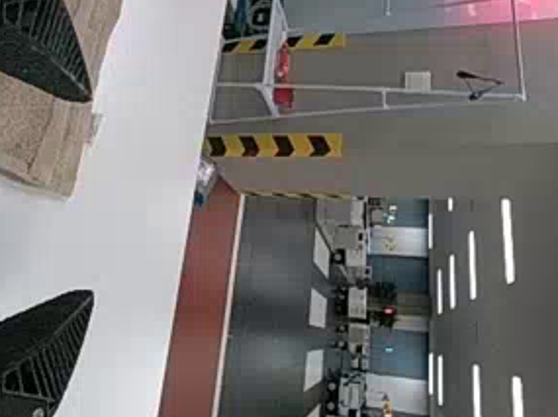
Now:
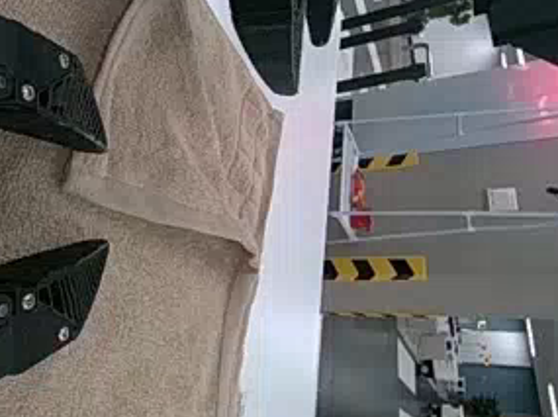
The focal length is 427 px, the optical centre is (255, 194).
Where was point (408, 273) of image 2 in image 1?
[324, 149]
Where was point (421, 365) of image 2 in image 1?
[335, 253]
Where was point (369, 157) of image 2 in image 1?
[297, 35]
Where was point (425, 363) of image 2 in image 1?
[339, 251]
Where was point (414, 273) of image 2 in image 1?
[330, 149]
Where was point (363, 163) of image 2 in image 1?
[291, 41]
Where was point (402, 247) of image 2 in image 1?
[321, 124]
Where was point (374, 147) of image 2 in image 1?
[304, 24]
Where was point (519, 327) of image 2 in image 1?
[422, 223]
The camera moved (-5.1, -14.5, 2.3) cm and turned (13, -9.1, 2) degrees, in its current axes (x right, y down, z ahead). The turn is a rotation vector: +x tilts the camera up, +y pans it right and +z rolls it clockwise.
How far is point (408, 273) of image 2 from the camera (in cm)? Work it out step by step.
Same point in image 1: (324, 149)
Lens distortion: small
With the camera's turn undone = (324, 149) rotated by (-13, 9.1, -2) degrees = (396, 243)
Disparity in y = 243 - 273 = -30 px
Pixels from centre = 243 - 194 = 49 px
Depth = (focal length * move down - pixels from centre * move ahead) / disparity = (427 * (-14.5) - 49 * 2.3) / (-30) = (-6191.5 - 112.7) / (-30) = -6304.2 / (-30) = 210.1 cm
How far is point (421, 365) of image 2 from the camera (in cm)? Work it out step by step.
Same point in image 1: (335, 253)
Lens distortion: small
With the camera's turn undone = (335, 253) rotated by (-13, 9.1, -2) degrees = (420, 358)
Disparity in y = 358 - 365 = -7 px, too small to triangulate
Depth: about 814.4 cm
